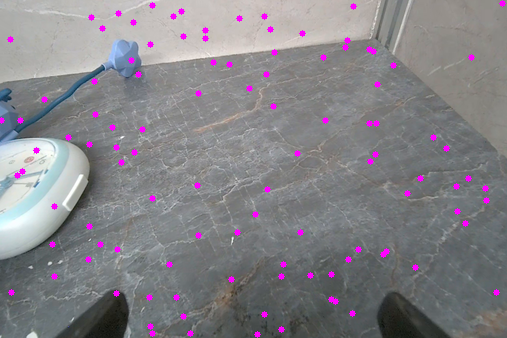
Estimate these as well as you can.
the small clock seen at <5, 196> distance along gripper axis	4.1 inches
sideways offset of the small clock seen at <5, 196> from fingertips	left 7.3 inches
